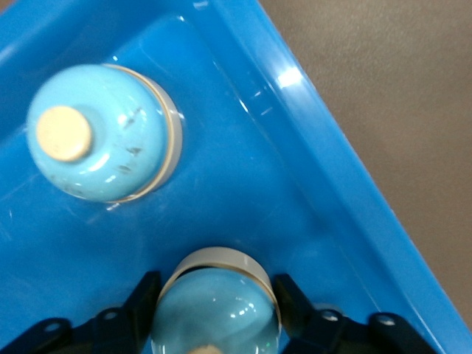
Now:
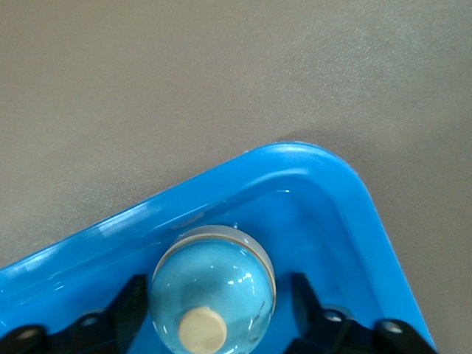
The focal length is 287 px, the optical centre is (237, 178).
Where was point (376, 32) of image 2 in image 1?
out of view
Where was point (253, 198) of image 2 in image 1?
[146, 21]
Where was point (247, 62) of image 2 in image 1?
out of view
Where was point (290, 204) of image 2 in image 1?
[188, 28]
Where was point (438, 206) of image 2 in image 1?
[356, 22]
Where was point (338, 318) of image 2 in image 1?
on the gripper
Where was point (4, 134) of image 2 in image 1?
out of view
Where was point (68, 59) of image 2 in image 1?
out of view
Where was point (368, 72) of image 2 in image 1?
out of view
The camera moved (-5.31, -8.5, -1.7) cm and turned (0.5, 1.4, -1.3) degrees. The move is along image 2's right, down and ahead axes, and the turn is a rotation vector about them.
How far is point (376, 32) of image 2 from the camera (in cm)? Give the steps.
In image 1: out of view, so can't triangulate
Estimated depth: about 14.3 cm
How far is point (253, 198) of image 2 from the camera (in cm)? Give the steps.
In image 1: (146, 21)
Lens distortion: small
Corrected for the turn = (146, 21) rotated by (-0.5, -1.4, 1.3) degrees = (142, 21)
Disparity in y = 21 - 198 = -177 px
Pixels from centre = 21 - 178 = -157 px
Depth = (focal length * move down - pixels from centre * move ahead) / disparity = (287 * (-8.5) - (-157) * (-1.7)) / (-177) = (-2439.5 - 266.9) / (-177) = -2706.4 / (-177) = 15.3 cm
